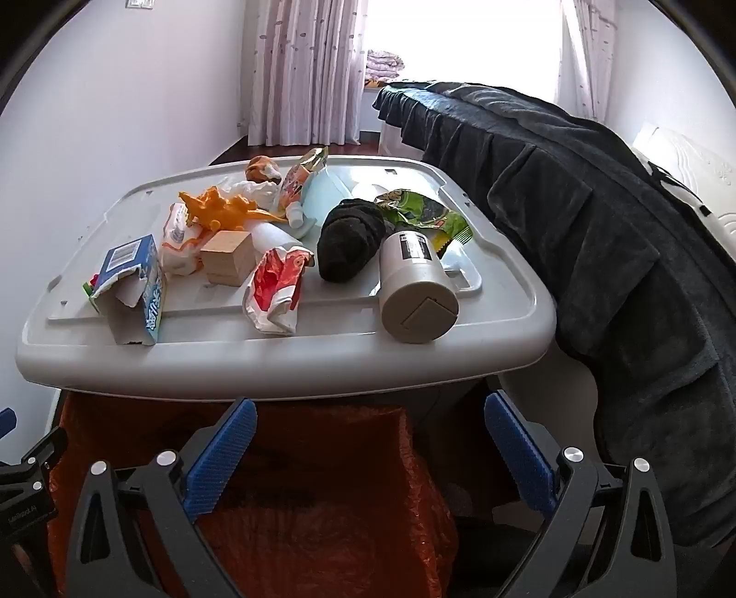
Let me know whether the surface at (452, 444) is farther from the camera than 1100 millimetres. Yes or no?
no
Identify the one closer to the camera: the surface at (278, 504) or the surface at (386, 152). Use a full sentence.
Of the surface at (278, 504) and the surface at (386, 152), the one in front from the camera's view is the surface at (278, 504).
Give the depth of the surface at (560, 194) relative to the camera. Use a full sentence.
The camera is separated from the surface at (560, 194) by 260 millimetres.
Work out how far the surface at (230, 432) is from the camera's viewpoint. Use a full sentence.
The camera depth at the surface at (230, 432) is 84 millimetres.
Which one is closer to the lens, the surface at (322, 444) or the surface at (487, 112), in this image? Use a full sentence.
In the depth comparison of the surface at (322, 444) and the surface at (487, 112), the closer one is the surface at (322, 444).
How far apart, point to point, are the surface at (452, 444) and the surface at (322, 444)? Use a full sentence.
The surface at (452, 444) and the surface at (322, 444) sit about 315 millimetres from each other.
